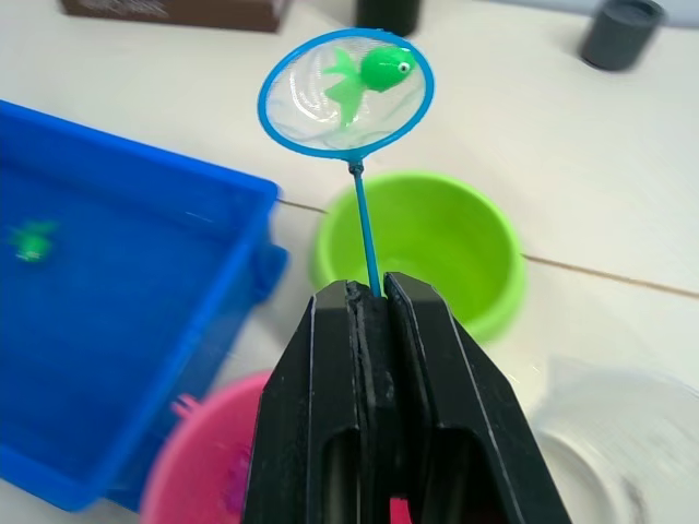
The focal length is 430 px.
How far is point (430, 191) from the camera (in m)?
0.263
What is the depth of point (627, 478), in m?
0.238
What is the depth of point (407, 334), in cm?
6.8
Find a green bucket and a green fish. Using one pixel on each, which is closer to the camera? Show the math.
Green bucket: pixel (440, 234), depth: about 28.2 cm
Green fish: pixel (387, 66), depth: about 17.6 cm
Compare the depths: 17.6 < 28.2
Closer: green fish
